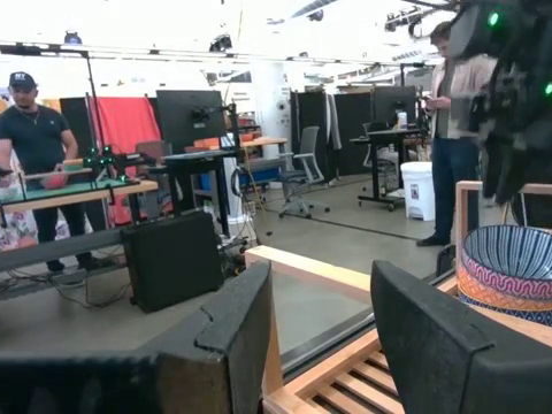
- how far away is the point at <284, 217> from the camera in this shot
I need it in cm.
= 454.5
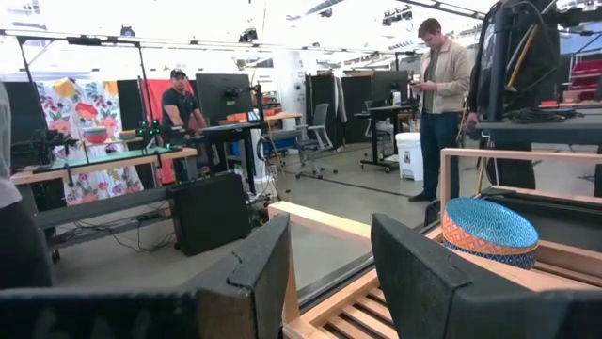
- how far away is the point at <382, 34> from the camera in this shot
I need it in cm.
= 517.9
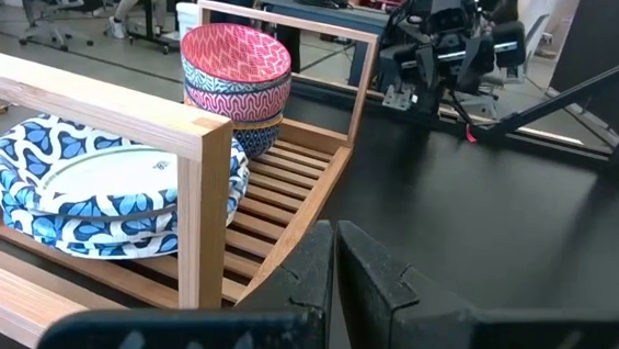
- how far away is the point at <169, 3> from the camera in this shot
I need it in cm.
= 428.0
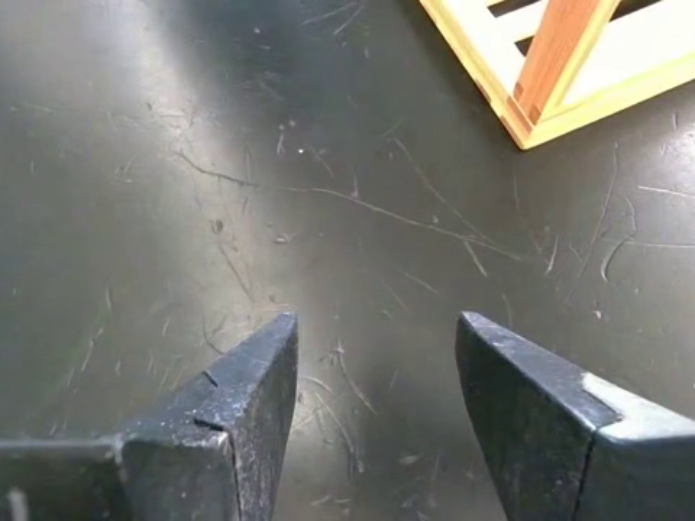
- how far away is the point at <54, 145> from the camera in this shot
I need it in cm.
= 23.4
